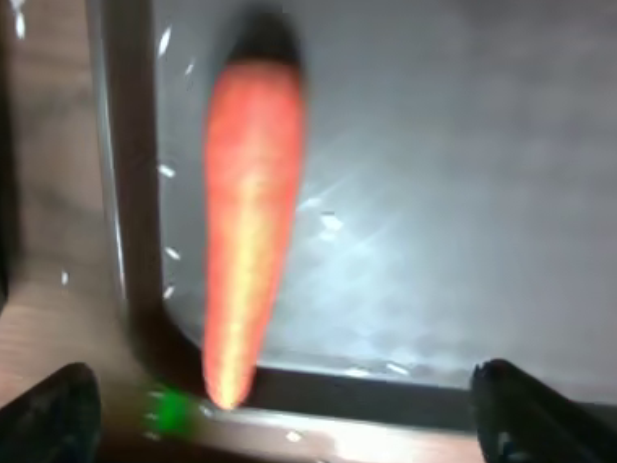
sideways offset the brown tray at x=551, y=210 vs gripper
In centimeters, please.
9.1 cm right
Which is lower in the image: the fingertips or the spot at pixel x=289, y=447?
the spot at pixel x=289, y=447
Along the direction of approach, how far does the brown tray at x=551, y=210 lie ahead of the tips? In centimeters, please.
9.0 cm
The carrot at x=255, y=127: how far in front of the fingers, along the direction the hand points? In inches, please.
3.0 in
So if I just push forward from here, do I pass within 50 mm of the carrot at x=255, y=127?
yes
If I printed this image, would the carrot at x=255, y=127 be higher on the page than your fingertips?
yes
